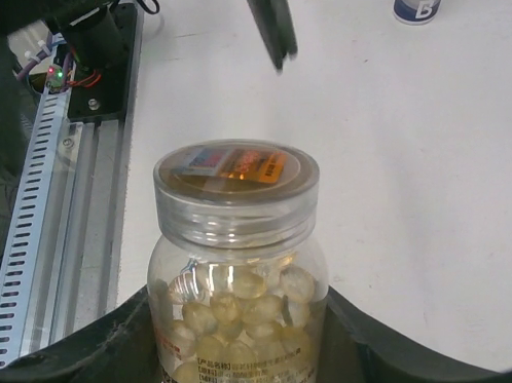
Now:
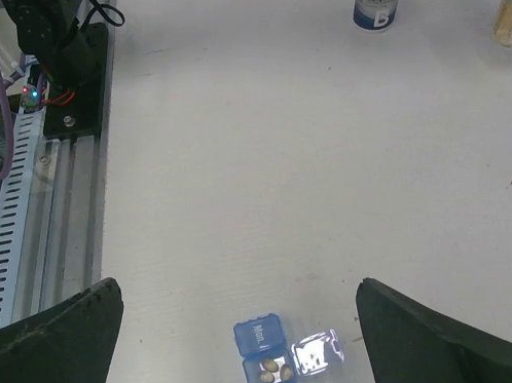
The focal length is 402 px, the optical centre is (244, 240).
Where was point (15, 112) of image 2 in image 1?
[40, 92]
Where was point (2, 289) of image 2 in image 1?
[20, 272]
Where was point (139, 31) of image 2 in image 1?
[171, 12]
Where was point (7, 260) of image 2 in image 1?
[27, 243]
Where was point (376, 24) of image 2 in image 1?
[418, 15]
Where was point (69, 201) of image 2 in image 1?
[91, 186]
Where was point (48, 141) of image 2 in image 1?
[72, 123]
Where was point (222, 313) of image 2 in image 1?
hidden
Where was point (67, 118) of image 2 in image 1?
[92, 101]
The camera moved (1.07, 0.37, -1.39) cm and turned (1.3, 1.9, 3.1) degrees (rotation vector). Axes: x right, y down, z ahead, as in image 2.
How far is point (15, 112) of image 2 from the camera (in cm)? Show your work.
Same point in image 1: (40, 92)
Lens distortion: small
With the camera's turn undone = (40, 92) rotated by (-1.3, -1.9, -3.1) degrees = (17, 111)
Parallax in x = 17 - 15 = 2 px, too small to triangulate
Estimated depth ~ 53.9 cm
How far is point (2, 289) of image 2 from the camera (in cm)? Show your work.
Same point in image 1: (20, 272)
Lens distortion: small
With the camera's turn undone = (20, 272) rotated by (-1.3, -1.9, -3.1) degrees = (4, 295)
Parallax in y = 295 - 289 = 6 px, too small to triangulate
Estimated depth ~ 40.2 cm
